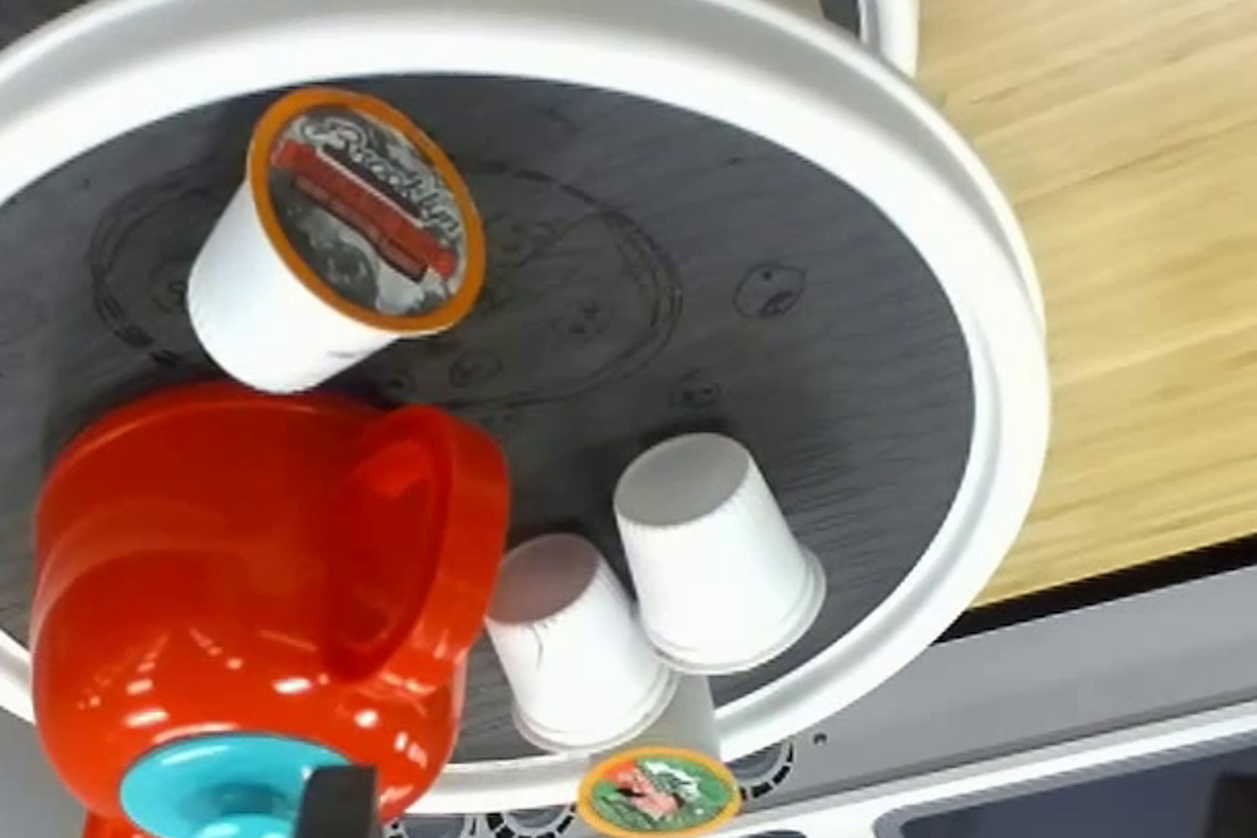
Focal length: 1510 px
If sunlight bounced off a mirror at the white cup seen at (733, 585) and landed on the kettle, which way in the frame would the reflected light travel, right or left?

Left.

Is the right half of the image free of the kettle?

Yes.

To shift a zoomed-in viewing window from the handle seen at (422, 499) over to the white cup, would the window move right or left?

Right.

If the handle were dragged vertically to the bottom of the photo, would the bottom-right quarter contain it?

No.

